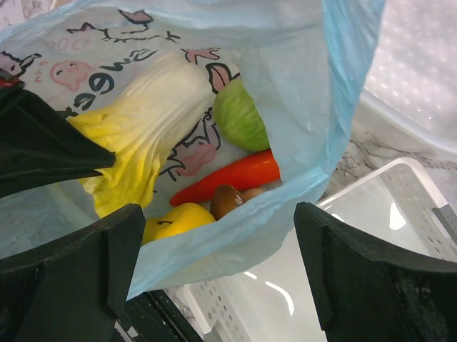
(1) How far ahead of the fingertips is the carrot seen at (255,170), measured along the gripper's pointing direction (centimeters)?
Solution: That'd be 15.7 cm.
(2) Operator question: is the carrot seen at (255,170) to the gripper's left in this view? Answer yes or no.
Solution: no
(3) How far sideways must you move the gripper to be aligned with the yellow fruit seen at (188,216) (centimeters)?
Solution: Should be 4.2 cm to the left.
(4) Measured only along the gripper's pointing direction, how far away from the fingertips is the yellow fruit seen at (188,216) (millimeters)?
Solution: Approx. 88 mm.
